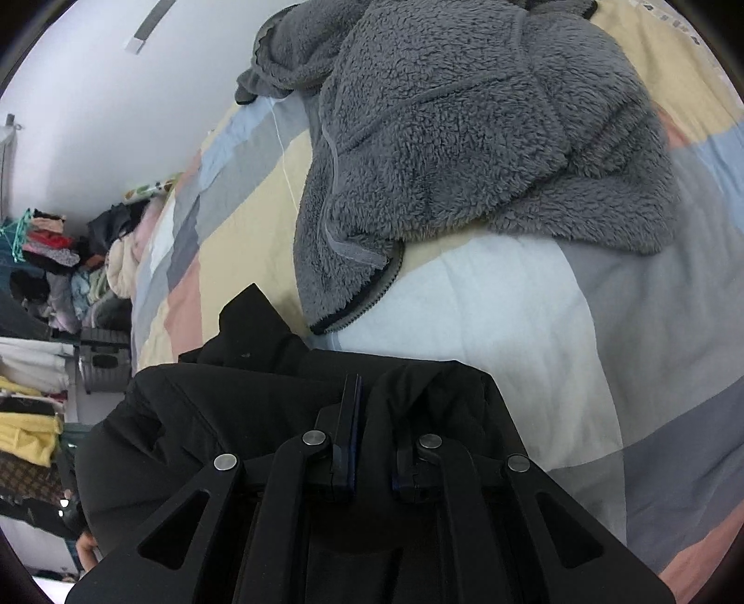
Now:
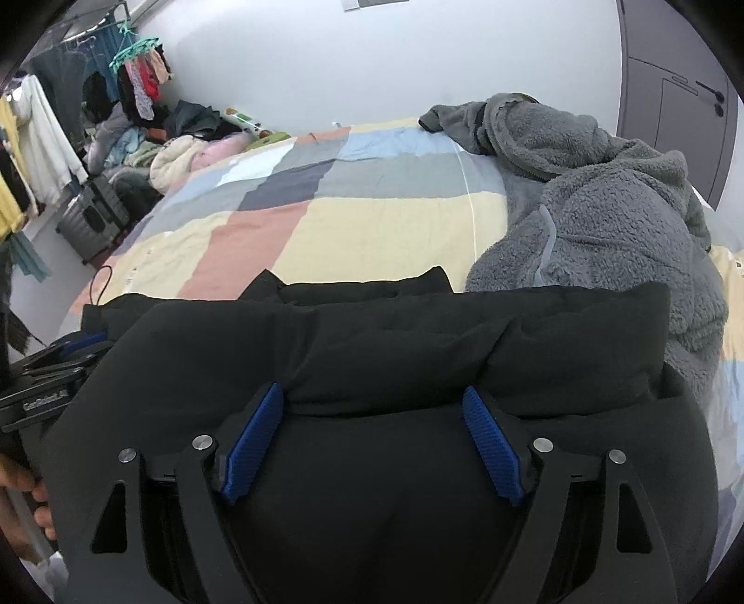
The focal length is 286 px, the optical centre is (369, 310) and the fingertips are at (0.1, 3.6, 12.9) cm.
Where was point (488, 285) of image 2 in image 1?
[304, 260]
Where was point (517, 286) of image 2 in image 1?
[318, 250]
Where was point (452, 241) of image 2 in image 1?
[278, 225]
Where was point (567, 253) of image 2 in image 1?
[348, 171]
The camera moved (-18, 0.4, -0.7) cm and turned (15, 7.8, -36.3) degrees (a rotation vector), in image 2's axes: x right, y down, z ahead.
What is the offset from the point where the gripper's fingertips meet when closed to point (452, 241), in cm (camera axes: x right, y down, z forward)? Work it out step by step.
Same point in image 1: (278, 225)
Lens distortion: small
With the camera's turn undone = (278, 225) rotated by (-15, -7.8, 36.3) degrees = (288, 248)
Parallax in x = 288 - 452 = -164 px
Pixels from centre = 288 - 369 = -81 px
Depth = (focal length × move right - pixels from centre × move ahead) / parallax = (286 × (-18) - (-81) × (-0.7)) / (-164) = (-5148 - 56.7) / (-164) = -5204.7 / (-164) = 31.7 cm
Right of the camera ≈ 9.7 cm
Down from the camera ≈ -8.1 cm
Offset = (right, down, depth) - fingertips = (9.7, -8.1, 31.7) - (0.1, 3.6, 12.9) = (9.6, -11.7, 18.8) cm
If I closed now, would that point be between the fingertips? no
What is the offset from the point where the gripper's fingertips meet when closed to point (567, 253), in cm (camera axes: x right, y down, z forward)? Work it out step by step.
Same point in image 1: (348, 171)
Lens distortion: too large to triangulate
Depth ≈ 21.7 cm
Right of the camera ≈ 18.6 cm
Down from the camera ≈ -5.3 cm
Offset = (right, down, depth) - fingertips = (18.6, -5.3, 21.7) - (0.1, 3.6, 12.9) = (18.5, -8.9, 8.8) cm
If I closed now, would that point be between the fingertips? no
